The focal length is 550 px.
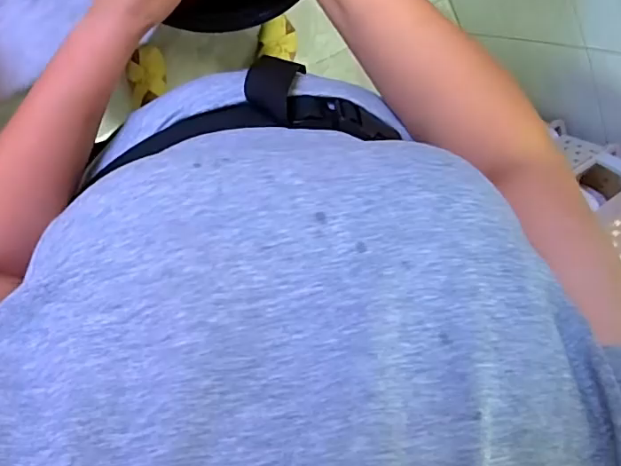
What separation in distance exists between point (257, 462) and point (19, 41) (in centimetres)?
56.3

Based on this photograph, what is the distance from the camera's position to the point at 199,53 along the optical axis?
128.6cm

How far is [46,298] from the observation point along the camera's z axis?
19.9 cm

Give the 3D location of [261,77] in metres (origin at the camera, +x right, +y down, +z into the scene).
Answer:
(-0.031, -0.102, 0.352)

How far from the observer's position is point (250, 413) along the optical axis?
185 millimetres

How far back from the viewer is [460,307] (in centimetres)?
20.7

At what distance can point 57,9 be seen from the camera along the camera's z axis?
0.531 metres

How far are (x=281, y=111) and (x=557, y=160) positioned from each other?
0.623 ft

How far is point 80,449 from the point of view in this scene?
16.3 centimetres

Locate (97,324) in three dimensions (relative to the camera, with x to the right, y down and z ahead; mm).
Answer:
(-78, 36, 192)

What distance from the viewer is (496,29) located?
1326mm

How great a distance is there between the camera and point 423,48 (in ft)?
1.134

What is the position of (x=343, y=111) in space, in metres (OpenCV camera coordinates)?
(0.023, -0.078, 0.357)

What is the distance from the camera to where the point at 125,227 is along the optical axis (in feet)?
0.697
